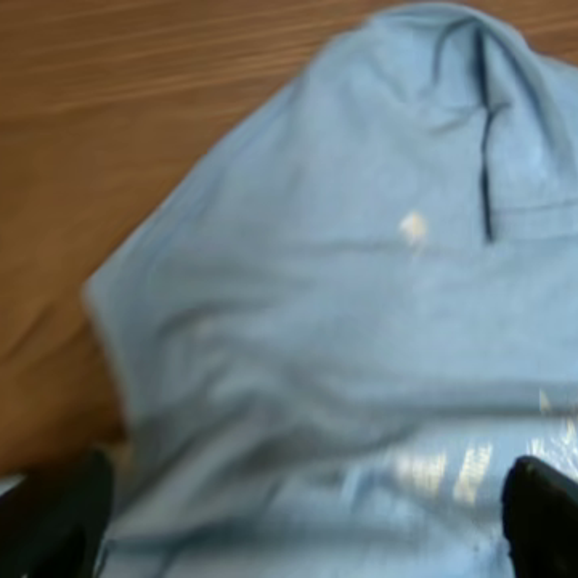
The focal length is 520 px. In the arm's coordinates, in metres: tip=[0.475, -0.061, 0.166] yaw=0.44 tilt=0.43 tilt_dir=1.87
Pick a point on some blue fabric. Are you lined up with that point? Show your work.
Blue fabric: pixel (476, 267)
Where the gripper would land: (288, 347)
Error right in the image ≈ 0.096 m
Error up in the image ≈ 0.041 m
Image right, in the arm's axes = (cos(yaw), sin(yaw)) = (cos(0.44), sin(0.44)) = (0.905, 0.426)
Image up, in the arm's axes = (-sin(yaw), cos(yaw)) = (-0.426, 0.905)
Move = error right × image right + error up × image up = 0.096 × (0.905, 0.426) + 0.041 × (-0.426, 0.905) = (0.069, 0.078) m
Goal = tip + move = (0.475, -0.061) + (0.069, 0.078) = (0.544, 0.017) m
Distance to move = √(0.069² + 0.078²) = 0.104 m
Lined up (within 0.02 m)? 0.104 ≥ 0.02, so no
